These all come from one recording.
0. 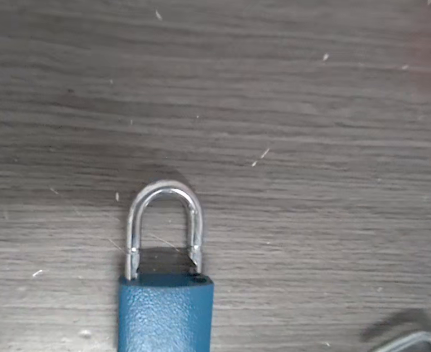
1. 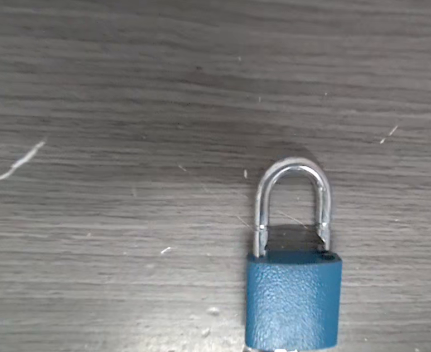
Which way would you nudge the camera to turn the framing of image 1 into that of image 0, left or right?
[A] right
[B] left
[A]
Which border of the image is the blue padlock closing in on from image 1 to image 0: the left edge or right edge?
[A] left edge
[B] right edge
[A]
